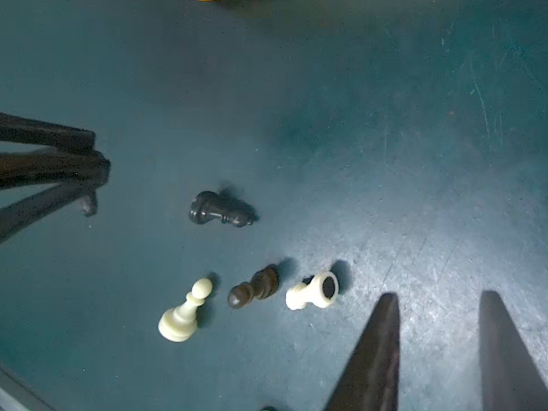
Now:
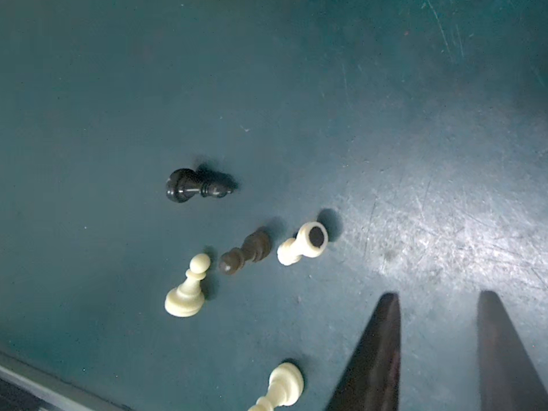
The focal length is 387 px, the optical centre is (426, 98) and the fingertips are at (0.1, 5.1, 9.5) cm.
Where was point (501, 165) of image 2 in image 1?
[521, 255]
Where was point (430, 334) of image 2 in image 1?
[422, 410]
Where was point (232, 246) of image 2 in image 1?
[242, 279]
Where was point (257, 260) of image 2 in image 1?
[263, 298]
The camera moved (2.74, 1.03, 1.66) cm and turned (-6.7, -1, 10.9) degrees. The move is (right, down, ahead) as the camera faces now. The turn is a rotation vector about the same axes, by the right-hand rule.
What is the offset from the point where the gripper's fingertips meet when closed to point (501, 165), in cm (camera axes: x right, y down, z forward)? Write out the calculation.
Same point in image 1: (521, 255)
Lens distortion: small
With the camera's turn undone = (521, 255) rotated by (6.7, 1, -10.9) degrees = (548, 185)
Parallax in x = 548 - 501 = 47 px
Pixels from centre = 548 - 426 = 122 px
Depth = (focal length * move right - pixels from centre * move ahead) / parallax = (387 * 2.74 - 122 * 1.66) / 47 = (1060.38 - 202.52) / 47 = 857.86 / 47 = 18.3 cm
Right of the camera ≈ 3.5 cm
Down from the camera ≈ 2.9 cm
From the fingertips = (right, down, depth) - fingertips = (3.5, 2.9, 18.3) - (0.1, 5.1, 9.5) = (3.4, -2.2, 8.8) cm
Between the fingers? no
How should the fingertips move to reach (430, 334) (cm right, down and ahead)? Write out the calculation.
Same point in image 1: (422, 410)
Lens distortion: small
With the camera's turn undone = (422, 410) rotated by (6.7, 1, -10.9) degrees = (479, 337)
Parallax in x = 479 - 430 = 49 px
Pixels from centre = 479 - 426 = 53 px
Depth = (focal length * move right - pixels from centre * move ahead) / parallax = (387 * 2.74 - 53 * 1.66) / 49 = (1060.38 - 87.98) / 49 = 972.4 / 49 = 19.8 cm
Right of the camera ≈ 0.2 cm
Down from the camera ≈ 11.3 cm
From the fingertips = (right, down, depth) - fingertips = (0.2, 11.3, 19.8) - (0.1, 5.1, 9.5) = (0.1, 6.2, 10.3) cm
Between the fingers? no
